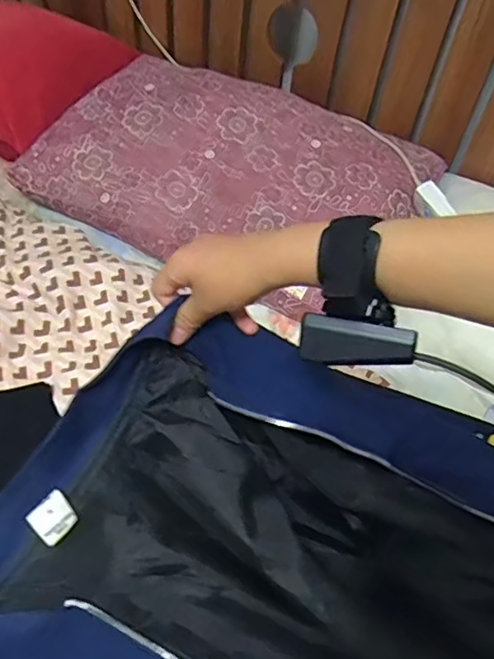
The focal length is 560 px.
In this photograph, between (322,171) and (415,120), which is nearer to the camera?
(322,171)

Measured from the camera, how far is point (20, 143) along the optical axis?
972mm

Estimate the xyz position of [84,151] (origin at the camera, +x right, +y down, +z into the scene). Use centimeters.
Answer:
(-25.7, -28.2, 90.0)

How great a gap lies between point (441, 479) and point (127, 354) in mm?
300

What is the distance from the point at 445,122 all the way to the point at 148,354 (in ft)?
2.603

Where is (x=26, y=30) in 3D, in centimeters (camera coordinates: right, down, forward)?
(-39.5, -53.6, 102.2)

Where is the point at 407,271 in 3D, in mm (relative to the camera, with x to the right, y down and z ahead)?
(87, -31, 307)

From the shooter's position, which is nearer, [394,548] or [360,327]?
[360,327]

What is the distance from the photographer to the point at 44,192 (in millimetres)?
902

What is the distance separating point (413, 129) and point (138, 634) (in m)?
0.910

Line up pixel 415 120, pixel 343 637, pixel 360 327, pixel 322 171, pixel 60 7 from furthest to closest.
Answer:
pixel 60 7 → pixel 415 120 → pixel 322 171 → pixel 343 637 → pixel 360 327

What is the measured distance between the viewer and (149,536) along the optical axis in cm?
38.3

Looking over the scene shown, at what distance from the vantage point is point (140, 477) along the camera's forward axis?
0.394 meters

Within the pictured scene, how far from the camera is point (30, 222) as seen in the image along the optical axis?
827 millimetres

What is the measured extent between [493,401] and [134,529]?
0.563m

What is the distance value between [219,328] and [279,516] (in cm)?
14.3

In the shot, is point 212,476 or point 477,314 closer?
point 477,314

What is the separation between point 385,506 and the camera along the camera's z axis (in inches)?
17.31

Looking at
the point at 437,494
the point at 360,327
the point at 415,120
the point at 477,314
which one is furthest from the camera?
the point at 415,120

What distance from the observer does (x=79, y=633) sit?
0.345 meters

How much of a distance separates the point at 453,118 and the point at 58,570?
0.923m

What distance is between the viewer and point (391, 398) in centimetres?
48.3

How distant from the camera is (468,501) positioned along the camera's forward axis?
1.654ft
